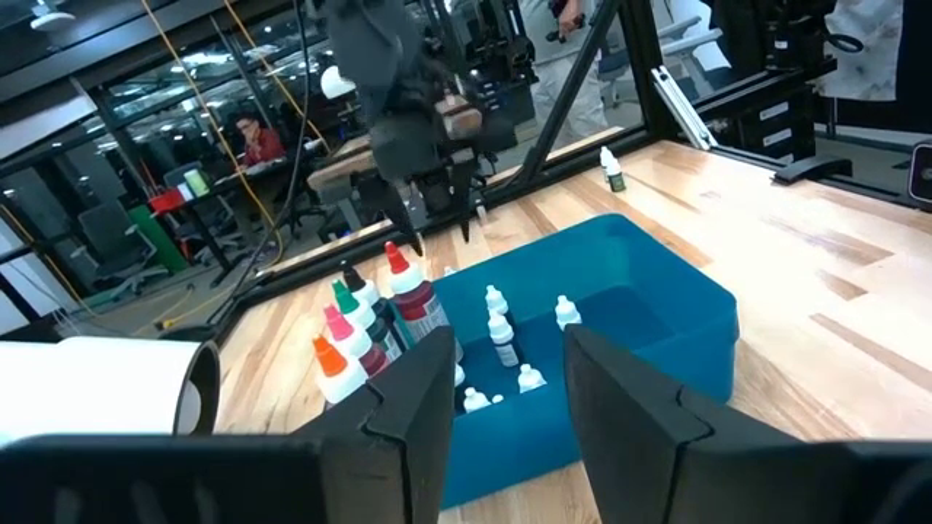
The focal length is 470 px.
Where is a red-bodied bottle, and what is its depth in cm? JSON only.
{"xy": [415, 299], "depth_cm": 38.3}
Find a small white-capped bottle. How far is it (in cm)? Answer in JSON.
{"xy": [571, 313], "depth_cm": 38.0}
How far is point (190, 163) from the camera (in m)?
3.430
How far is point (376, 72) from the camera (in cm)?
33.3
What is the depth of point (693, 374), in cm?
26.3
